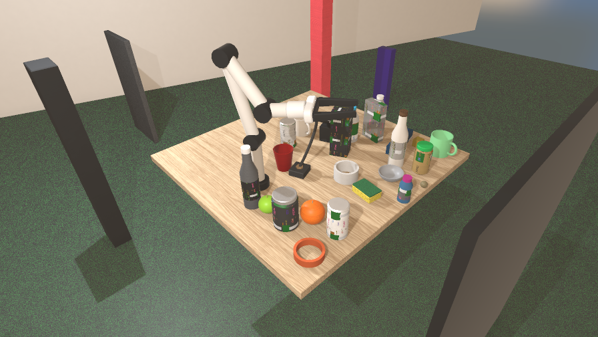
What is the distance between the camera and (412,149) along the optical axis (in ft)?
4.83

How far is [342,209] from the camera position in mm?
1003

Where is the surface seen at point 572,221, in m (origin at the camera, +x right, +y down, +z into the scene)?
(1.698, 0.330, 2.186)

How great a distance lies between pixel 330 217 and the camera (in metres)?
1.03

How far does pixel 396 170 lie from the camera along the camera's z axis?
132.9cm

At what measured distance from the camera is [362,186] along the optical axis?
122.5 cm

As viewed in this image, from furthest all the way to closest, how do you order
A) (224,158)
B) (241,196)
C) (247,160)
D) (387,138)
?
(387,138), (224,158), (241,196), (247,160)

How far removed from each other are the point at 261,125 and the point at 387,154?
1.981 feet

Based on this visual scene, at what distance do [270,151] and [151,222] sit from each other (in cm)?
121.7

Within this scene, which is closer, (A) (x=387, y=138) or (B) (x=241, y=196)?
(B) (x=241, y=196)

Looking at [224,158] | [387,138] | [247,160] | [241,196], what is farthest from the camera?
[387,138]

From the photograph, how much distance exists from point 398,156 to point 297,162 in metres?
0.38

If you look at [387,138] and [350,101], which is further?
[387,138]

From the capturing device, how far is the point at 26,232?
87.44 inches

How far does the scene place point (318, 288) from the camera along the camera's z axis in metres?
1.84

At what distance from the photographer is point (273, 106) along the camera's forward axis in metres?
1.03

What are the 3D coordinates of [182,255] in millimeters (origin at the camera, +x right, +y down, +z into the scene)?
(-676, 501, 2041)

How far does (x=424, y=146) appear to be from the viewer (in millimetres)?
1268

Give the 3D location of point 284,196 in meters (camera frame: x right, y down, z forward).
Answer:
(-0.043, 0.084, 1.047)

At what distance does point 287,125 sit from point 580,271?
5.824 ft

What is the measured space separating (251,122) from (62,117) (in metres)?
1.06

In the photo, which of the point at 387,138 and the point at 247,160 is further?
the point at 387,138

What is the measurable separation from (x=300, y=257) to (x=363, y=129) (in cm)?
76.2
